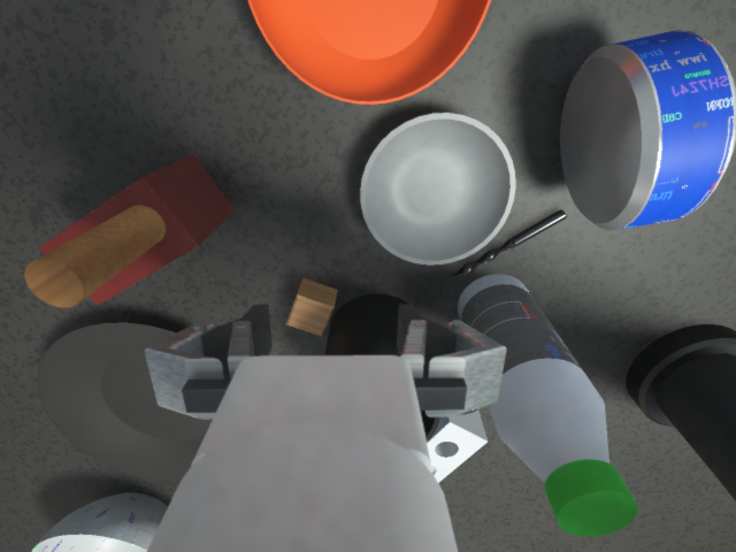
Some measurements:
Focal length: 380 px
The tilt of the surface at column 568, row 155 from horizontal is 90 deg.
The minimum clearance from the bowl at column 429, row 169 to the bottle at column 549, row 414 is 31 millimeters.
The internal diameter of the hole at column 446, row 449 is 19 millimeters.
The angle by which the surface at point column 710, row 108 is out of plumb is 68 deg.
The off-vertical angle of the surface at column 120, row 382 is 90 deg.
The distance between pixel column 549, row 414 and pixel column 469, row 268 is 115 millimeters.
